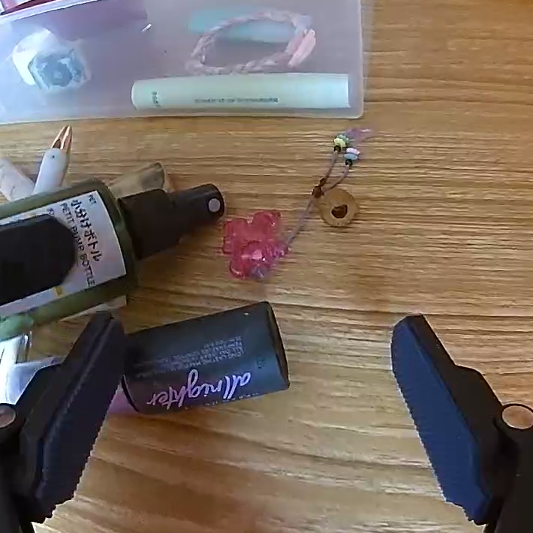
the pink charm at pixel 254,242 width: 0.9 inches
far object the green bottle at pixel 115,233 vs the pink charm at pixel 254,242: The pink charm
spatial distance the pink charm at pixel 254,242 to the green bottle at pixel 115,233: 2.0 inches
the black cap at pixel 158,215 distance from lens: 6.0 inches
